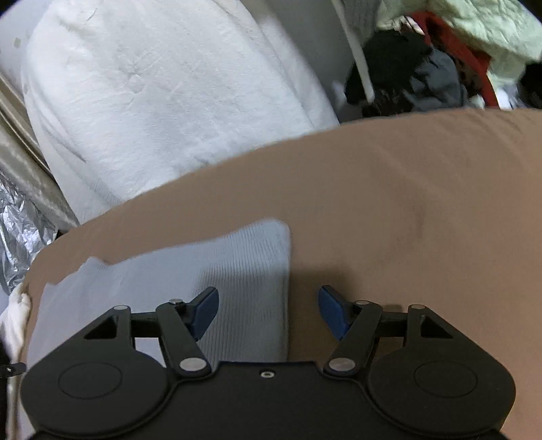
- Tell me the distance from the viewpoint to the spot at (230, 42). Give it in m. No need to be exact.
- 0.34 m
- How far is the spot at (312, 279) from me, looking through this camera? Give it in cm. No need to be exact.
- 16 cm
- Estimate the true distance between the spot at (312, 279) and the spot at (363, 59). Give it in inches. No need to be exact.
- 20 in
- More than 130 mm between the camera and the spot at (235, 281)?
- yes
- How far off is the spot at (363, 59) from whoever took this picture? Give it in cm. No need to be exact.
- 40 cm
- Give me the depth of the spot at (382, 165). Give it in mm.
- 180 mm
